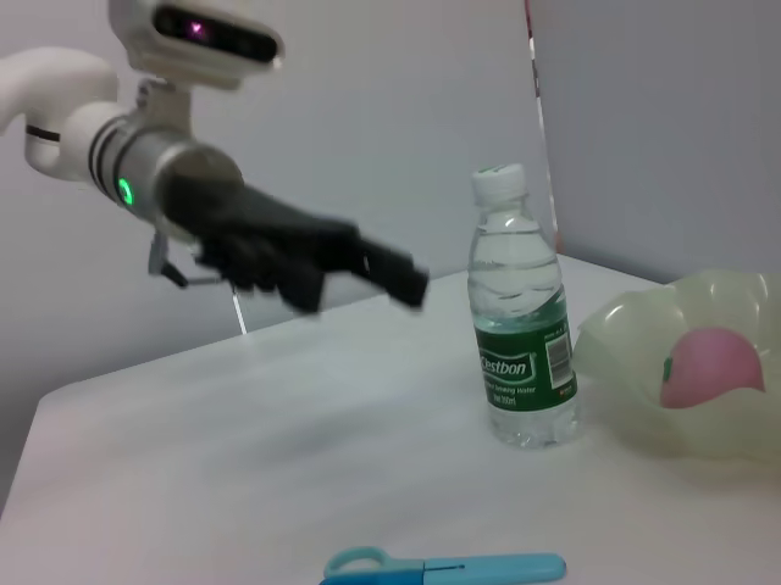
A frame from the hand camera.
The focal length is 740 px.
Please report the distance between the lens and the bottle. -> 44.6 cm
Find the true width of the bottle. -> 5.8 cm
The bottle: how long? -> 17.8 cm
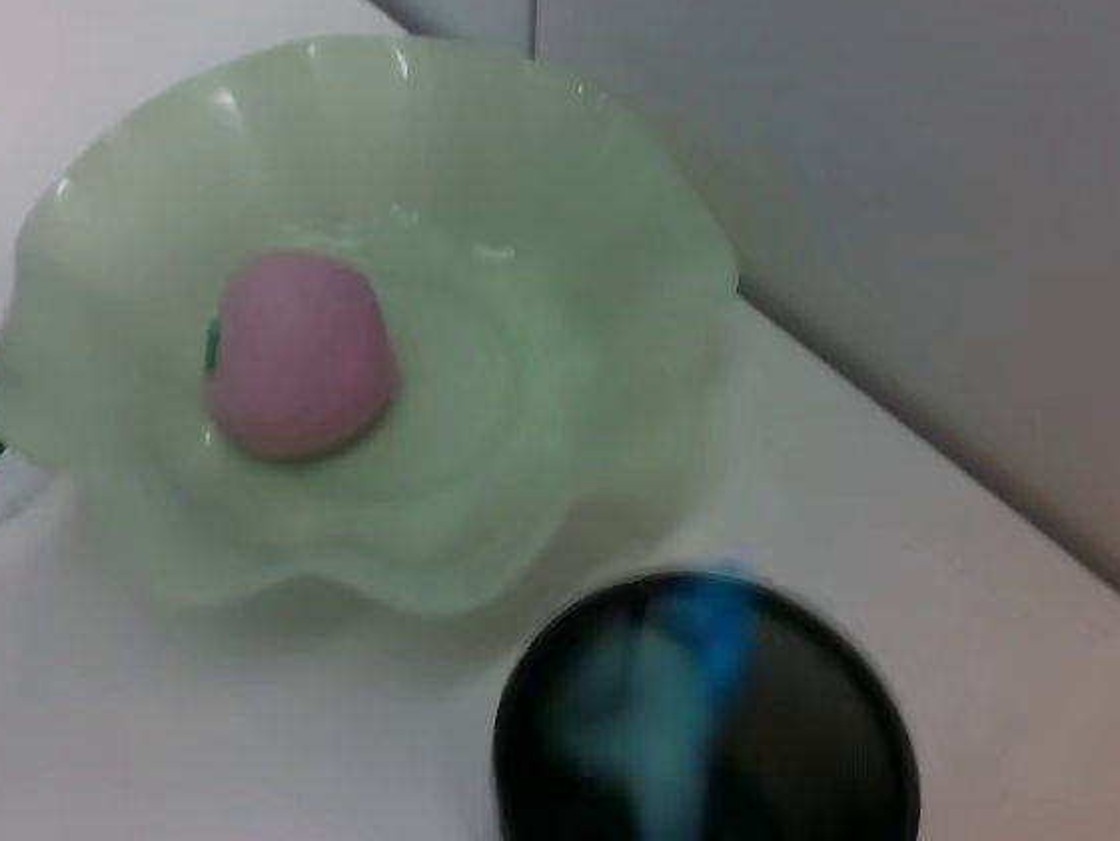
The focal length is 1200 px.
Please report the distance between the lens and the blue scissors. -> 26.5 cm
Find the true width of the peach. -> 5.6 cm
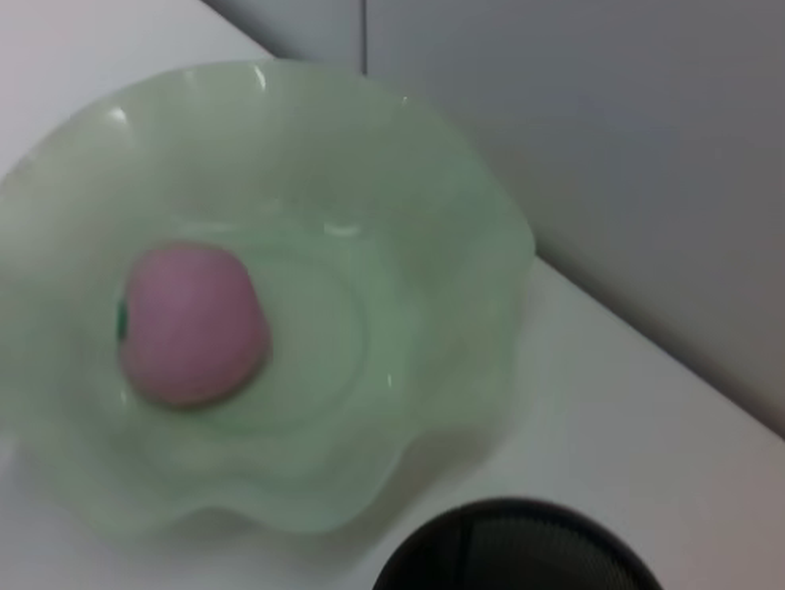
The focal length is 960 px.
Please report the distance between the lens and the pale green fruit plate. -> 39.9 cm
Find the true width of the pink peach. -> 5.7 cm
